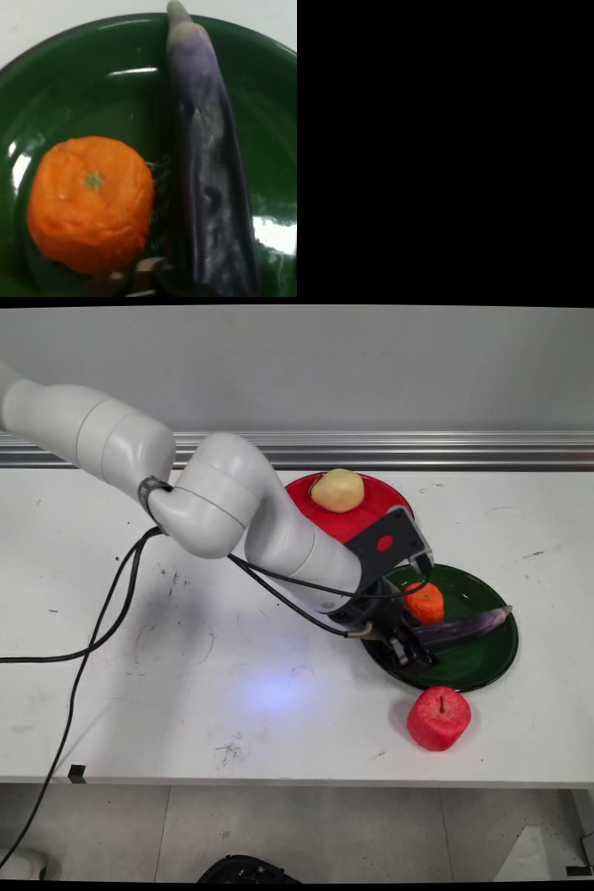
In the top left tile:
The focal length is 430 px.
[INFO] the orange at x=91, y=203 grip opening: 0.06 m
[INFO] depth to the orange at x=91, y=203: 0.18 m
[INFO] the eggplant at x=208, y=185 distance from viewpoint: 0.20 m
